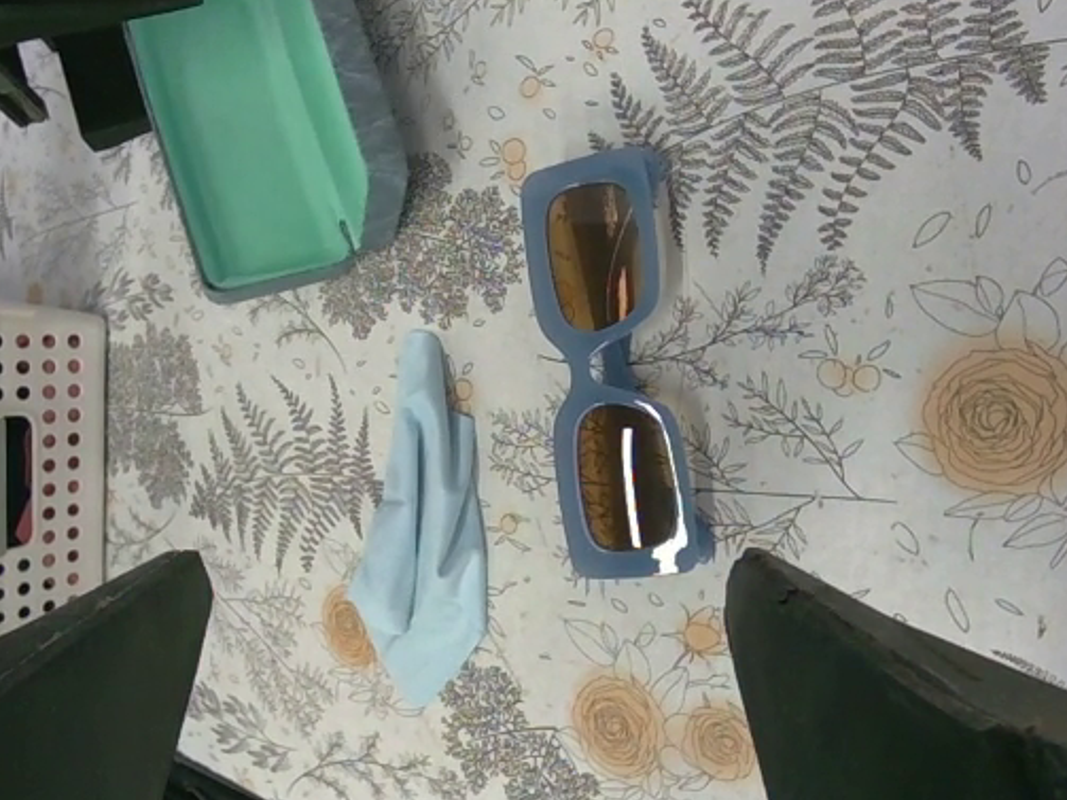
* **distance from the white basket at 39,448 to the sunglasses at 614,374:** 37 centimeters
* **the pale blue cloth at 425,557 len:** 17 centimeters
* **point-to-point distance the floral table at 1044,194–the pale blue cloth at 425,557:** 25 centimeters
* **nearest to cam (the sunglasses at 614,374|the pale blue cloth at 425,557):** the sunglasses
